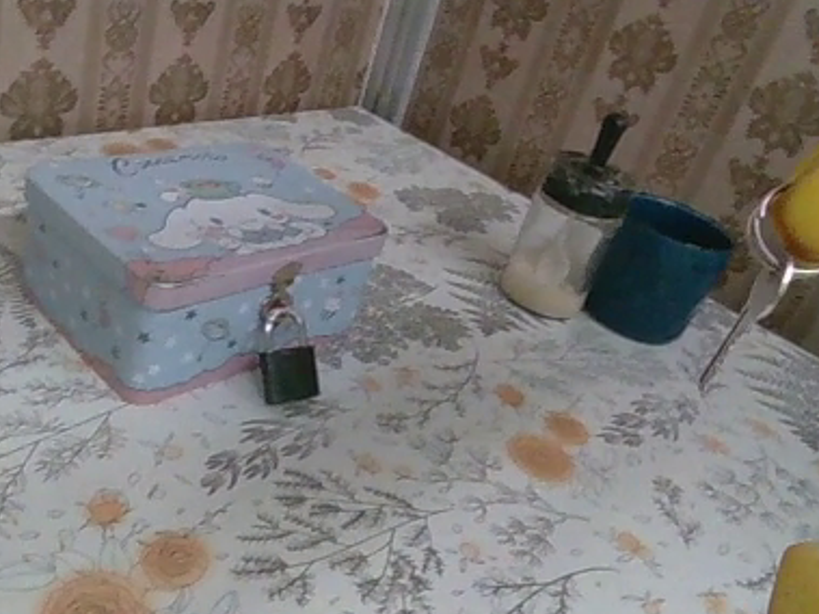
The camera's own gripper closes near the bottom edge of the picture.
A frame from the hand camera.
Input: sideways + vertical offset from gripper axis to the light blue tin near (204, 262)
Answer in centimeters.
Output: left by 6.8 centimeters; down by 9.8 centimeters
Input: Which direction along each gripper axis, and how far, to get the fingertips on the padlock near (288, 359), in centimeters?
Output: left by 2.8 centimeters; down by 16.0 centimeters; forward by 32.1 centimeters
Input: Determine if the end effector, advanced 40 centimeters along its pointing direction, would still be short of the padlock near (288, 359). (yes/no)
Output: no
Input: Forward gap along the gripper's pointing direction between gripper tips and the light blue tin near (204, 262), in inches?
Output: 12.2 inches
